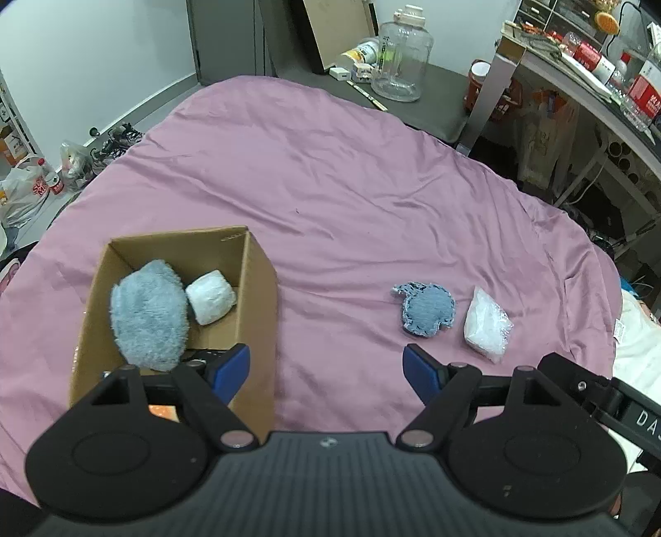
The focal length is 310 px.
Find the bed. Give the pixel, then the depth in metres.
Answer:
(331,174), 0.406 metres

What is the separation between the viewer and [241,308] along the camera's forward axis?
202mm

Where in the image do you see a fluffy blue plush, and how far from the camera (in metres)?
(149, 316), 0.218 metres

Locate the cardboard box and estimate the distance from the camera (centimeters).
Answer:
[260,314], 23.7 centimeters

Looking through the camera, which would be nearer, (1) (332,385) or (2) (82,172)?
(1) (332,385)

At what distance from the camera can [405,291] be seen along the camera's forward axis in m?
0.308

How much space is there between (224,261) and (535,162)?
783mm

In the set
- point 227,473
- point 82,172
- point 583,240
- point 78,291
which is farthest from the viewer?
point 82,172

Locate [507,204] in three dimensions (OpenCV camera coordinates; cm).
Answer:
(27.3, -10.8, 39.8)

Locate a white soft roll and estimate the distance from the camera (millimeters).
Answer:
[211, 298], 268 millimeters

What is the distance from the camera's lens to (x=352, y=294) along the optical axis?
32.0 centimetres

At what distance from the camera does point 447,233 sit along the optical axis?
1.206 feet

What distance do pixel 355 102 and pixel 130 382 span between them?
618 mm

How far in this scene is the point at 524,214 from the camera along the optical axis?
0.393 metres

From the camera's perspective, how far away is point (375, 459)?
53 millimetres

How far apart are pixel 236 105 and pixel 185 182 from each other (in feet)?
0.662

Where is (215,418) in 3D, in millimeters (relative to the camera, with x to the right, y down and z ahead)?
(-27, 35, 65)

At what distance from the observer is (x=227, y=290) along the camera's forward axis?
0.275 metres

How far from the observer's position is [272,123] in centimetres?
44.9

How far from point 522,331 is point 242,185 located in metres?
0.406

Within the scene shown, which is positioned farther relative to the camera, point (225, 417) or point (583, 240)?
point (583, 240)
